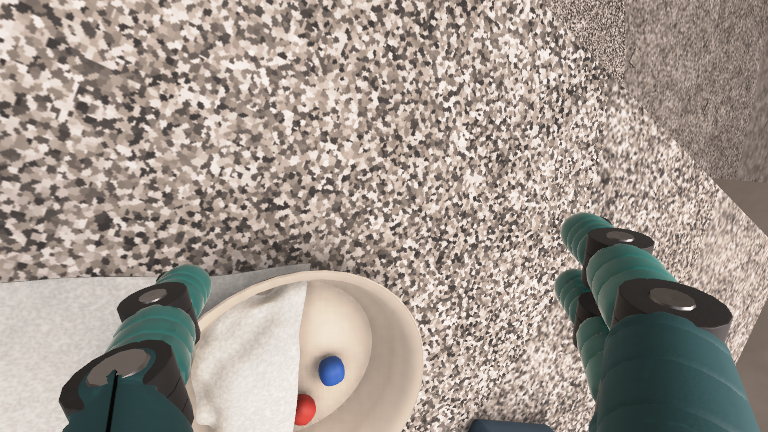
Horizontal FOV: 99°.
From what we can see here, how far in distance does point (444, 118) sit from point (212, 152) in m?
0.192

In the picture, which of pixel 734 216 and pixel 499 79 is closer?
pixel 499 79

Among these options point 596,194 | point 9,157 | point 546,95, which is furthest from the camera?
point 596,194

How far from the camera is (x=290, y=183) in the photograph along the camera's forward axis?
0.840ft

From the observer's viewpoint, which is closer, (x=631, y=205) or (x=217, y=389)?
(x=217, y=389)

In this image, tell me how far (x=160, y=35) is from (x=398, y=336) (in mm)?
277

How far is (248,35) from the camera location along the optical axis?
0.737ft

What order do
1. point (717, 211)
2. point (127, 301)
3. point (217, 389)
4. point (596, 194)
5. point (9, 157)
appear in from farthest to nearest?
point (717, 211) > point (596, 194) > point (217, 389) > point (9, 157) > point (127, 301)

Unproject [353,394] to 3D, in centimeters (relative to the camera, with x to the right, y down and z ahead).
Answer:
(-2.9, 17.0, 31.6)

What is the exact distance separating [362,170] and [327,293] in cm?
10.9

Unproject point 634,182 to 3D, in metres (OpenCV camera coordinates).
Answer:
(0.330, -0.044, 0.437)

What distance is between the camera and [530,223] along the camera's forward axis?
37.3 centimetres

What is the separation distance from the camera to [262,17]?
0.741ft

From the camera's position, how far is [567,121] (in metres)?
0.364

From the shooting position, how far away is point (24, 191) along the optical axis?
0.195 metres

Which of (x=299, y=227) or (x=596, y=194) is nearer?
(x=299, y=227)

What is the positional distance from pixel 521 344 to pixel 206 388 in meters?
0.345

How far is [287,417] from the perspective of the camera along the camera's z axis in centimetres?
26.6

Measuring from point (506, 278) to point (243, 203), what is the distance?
0.941 ft

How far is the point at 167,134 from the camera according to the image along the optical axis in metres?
0.217

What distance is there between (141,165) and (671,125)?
2153mm

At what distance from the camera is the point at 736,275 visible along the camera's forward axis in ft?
2.064

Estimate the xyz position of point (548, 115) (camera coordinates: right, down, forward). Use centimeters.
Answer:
(17.4, -10.6, 35.0)
